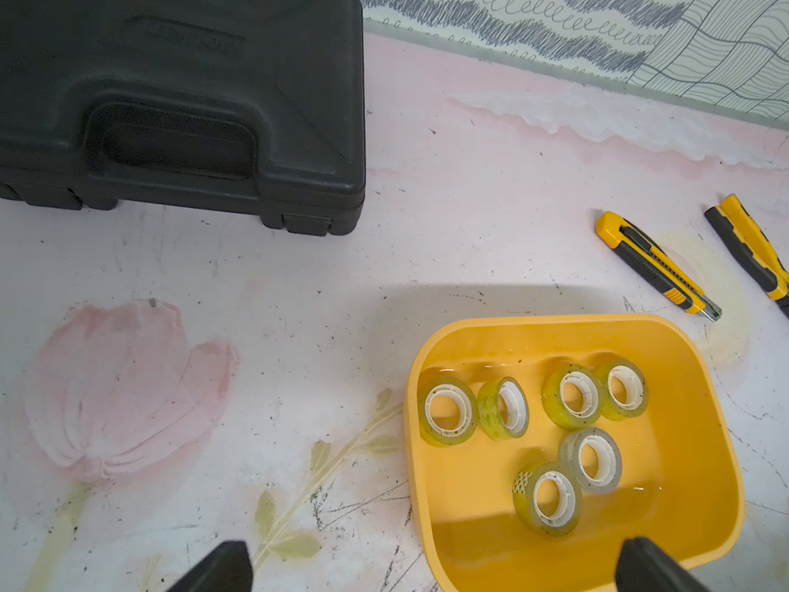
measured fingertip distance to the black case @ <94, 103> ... 299 millimetres
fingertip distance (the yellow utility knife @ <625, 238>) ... 378 millimetres
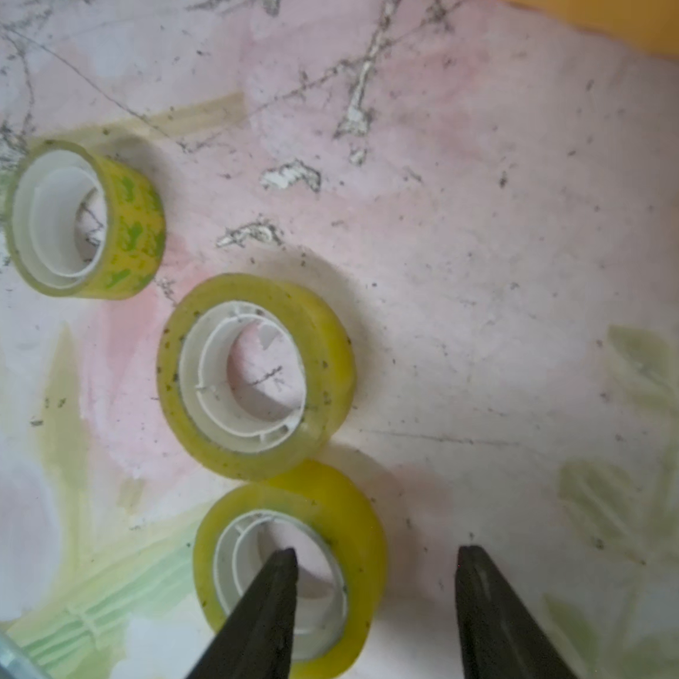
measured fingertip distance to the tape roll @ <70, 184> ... 131 millimetres
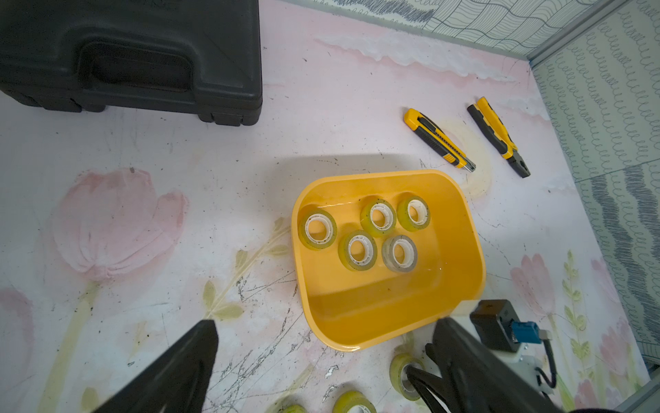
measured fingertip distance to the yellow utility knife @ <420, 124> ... 377 millimetres
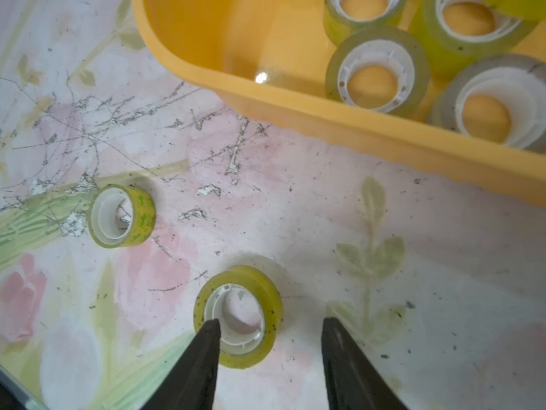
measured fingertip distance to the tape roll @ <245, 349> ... 40 millimetres
